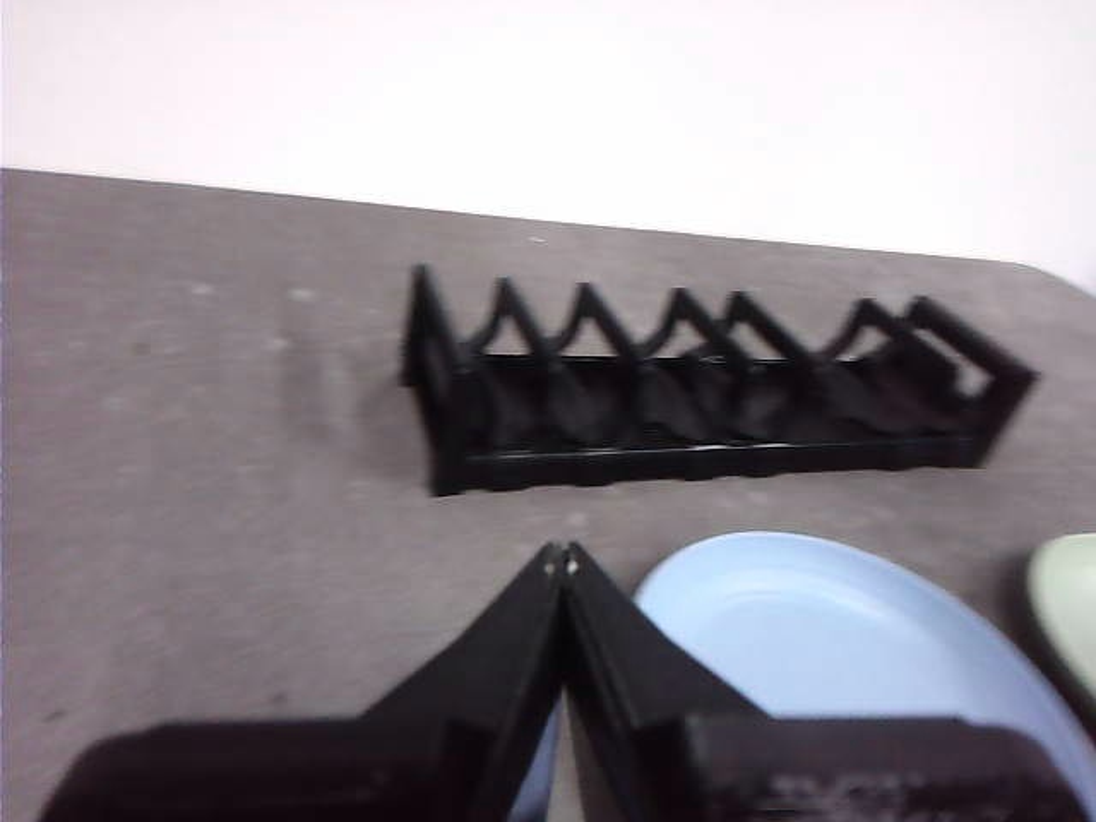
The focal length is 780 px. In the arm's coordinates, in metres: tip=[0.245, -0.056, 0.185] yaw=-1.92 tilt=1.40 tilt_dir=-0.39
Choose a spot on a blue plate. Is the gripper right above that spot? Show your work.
Blue plate: at (816, 625)
Where the gripper would land: below the image
Offset right in the image ≈ 0.163 m
Offset up in the image ≈ 0.177 m
Image right, in the arm's axes = (cos(yaw), sin(yaw)) = (cos(-1.92), sin(-1.92)) = (-0.342, -0.940)
Image up, in the arm's axes = (-sin(yaw), cos(yaw)) = (0.940, -0.342)
Move = offset right × image right + offset up × image up = 0.163 × (-0.342, -0.940) + 0.177 × (0.940, -0.342) = (0.111, -0.214) m
Goal = tip + move = (0.245, -0.056) + (0.111, -0.214) = (0.356, -0.270) m
Distance to move = √(0.111² + (-0.214)²) = 0.241 m
Lined up (within 0.02 m)? 0.241 ≥ 0.02, so no
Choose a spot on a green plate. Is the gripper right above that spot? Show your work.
Green plate: at (1064, 565)
Where the gripper would land: below the image
Offset right in the image ≈ 0.332 m
Offset up in the image ≈ 0.245 m
Image right, in the arm's axes = (cos(yaw), sin(yaw)) = (cos(-1.92), sin(-1.92)) = (-0.342, -0.940)
Image up, in the arm's axes = (-sin(yaw), cos(yaw)) = (0.940, -0.342)
Move = offset right × image right + offset up × image up = 0.332 × (-0.342, -0.940) + 0.245 × (0.940, -0.342) = (0.117, -0.396) m
Goal = tip + move = (0.245, -0.056) + (0.117, -0.396) = (0.362, -0.452) m
Distance to move = √(0.117² + (-0.396)²) = 0.413 m
Lined up (within 0.02 m)? 0.413 ≥ 0.02, so no
